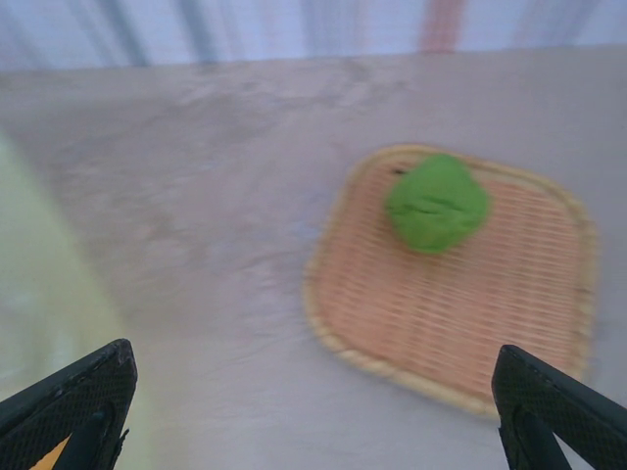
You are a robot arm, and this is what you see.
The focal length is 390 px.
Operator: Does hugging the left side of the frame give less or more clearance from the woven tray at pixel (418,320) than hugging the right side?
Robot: More.
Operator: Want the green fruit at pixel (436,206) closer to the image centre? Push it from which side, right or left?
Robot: Right.
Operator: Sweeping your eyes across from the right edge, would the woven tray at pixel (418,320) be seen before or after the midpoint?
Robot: Before.
